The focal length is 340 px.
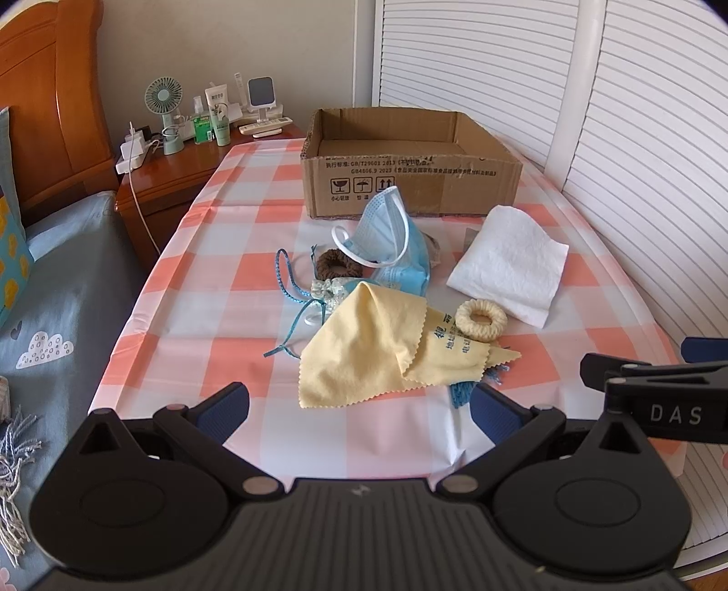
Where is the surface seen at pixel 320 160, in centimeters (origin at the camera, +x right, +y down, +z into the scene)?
(-4.0, -14.9, 32.4)

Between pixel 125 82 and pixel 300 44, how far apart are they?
556 millimetres

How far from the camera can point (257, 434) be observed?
0.207 metres

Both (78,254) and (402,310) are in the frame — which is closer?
(402,310)

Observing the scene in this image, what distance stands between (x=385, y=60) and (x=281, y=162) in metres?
0.716

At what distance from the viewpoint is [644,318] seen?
275 mm

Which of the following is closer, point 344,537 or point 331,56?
point 344,537

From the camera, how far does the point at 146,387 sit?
22.7 centimetres

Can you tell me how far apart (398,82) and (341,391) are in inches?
39.30

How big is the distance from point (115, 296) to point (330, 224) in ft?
1.469

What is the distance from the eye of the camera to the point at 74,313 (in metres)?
0.392

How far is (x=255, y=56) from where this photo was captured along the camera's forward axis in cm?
79.5

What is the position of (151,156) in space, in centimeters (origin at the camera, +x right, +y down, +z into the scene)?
(-55.3, -39.9, 71.6)

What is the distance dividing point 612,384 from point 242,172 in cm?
52.6

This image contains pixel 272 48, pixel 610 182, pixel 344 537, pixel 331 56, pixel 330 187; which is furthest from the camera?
pixel 331 56

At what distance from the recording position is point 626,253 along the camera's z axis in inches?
16.63

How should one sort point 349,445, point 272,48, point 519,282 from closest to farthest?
point 349,445
point 519,282
point 272,48

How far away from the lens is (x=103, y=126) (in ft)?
1.911

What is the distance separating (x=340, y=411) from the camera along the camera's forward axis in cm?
22.3

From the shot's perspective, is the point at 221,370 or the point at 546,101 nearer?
the point at 221,370

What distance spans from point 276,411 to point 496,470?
18.4cm

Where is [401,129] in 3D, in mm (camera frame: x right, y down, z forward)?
(74, -306, 530)

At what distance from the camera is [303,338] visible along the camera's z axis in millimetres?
267
